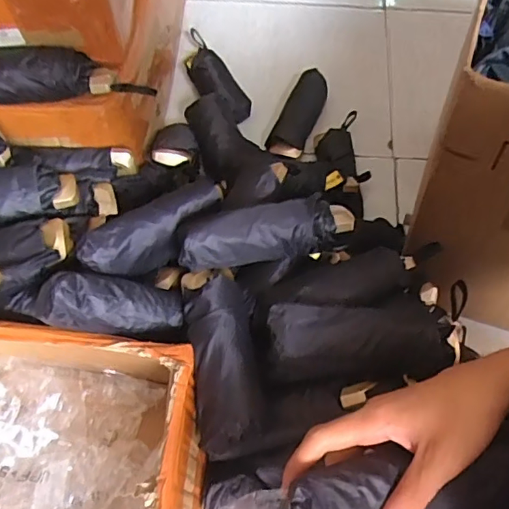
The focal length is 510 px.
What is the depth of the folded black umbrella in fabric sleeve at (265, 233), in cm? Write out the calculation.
Endpoints: (178, 254), (353, 223)
Actual size ≈ 17.5 cm
Size in the image = √((353 - 178)² + (254 - 223)²) = 178 px
Distance from the camera = focal length · actual size / size in the image = 510 · 17.5 / 178 = 50.1 cm
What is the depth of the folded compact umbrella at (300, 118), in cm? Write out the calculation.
Endpoints: (318, 70), (276, 154)
Actual size ≈ 15.1 cm
Size in the image = √((318 - 276)² + (154 - 70)²) = 94 px
Distance from the camera = focal length · actual size / size in the image = 510 · 15.1 / 94 = 81.9 cm
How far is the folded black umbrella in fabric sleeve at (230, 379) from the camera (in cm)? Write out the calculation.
Endpoints: (216, 275), (238, 457)
Actual size ≈ 17.0 cm
Size in the image = √((238 - 216)² + (457 - 275)²) = 183 px
Distance from the camera = focal length · actual size / size in the image = 510 · 17.0 / 183 = 47.4 cm
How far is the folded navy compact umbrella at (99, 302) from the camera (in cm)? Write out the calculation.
Endpoints: (36, 297), (184, 317)
Actual size ≈ 13.6 cm
Size in the image = √((184 - 36)² + (317 - 297)²) = 149 px
Distance from the camera = focal length · actual size / size in the image = 510 · 13.6 / 149 = 46.6 cm
